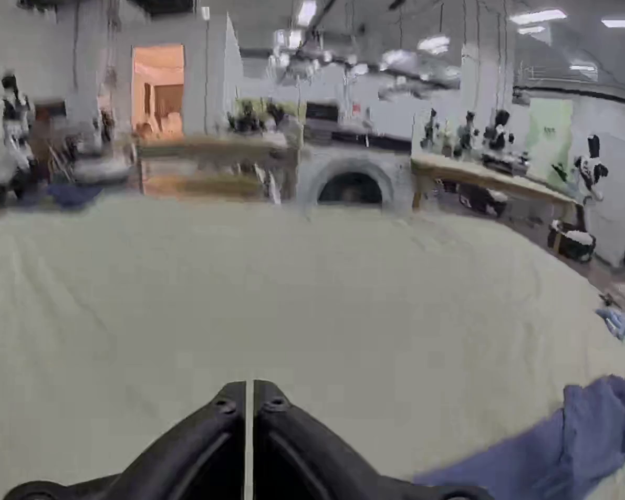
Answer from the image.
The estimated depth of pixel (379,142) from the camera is 55.6 in.
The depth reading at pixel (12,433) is 5.7 in.
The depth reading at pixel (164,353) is 12.1 in.
